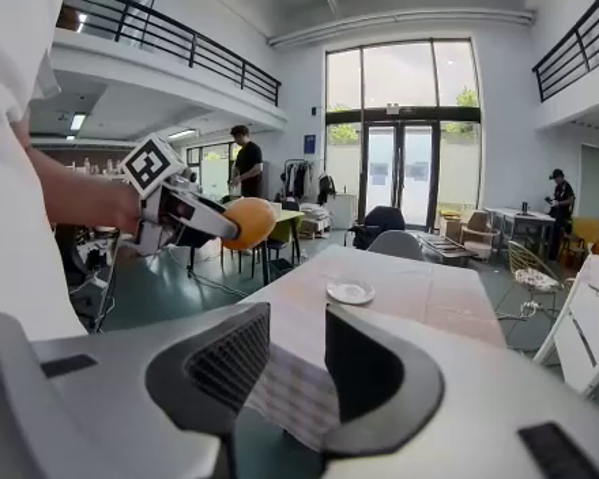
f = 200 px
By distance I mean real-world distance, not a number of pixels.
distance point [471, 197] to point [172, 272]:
5.49m.
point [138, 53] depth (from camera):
1.69m.
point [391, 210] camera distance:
2.06m.
